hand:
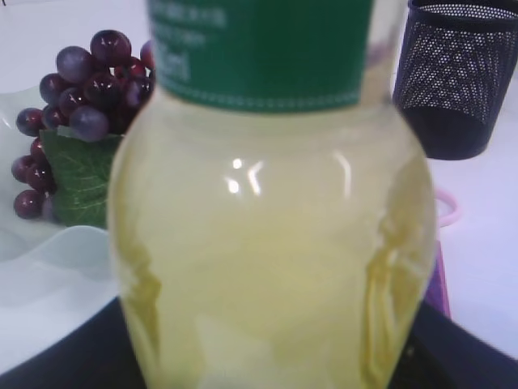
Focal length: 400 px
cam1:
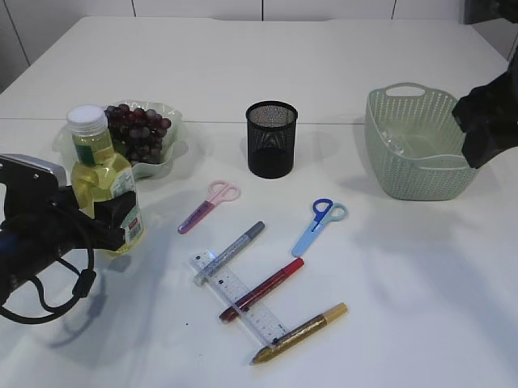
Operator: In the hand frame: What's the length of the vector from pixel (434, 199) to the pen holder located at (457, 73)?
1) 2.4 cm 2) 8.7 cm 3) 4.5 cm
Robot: 2)
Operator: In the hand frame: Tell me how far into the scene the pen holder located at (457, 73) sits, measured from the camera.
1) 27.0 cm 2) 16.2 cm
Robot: 1)
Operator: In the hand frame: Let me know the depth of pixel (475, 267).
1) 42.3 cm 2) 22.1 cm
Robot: 2)
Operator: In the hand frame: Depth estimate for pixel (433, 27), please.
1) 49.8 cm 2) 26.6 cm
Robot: 2)
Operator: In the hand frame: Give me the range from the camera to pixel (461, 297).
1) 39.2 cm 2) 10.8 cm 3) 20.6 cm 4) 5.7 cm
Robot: 3)
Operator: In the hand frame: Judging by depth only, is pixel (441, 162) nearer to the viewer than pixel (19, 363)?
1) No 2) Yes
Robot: 1)
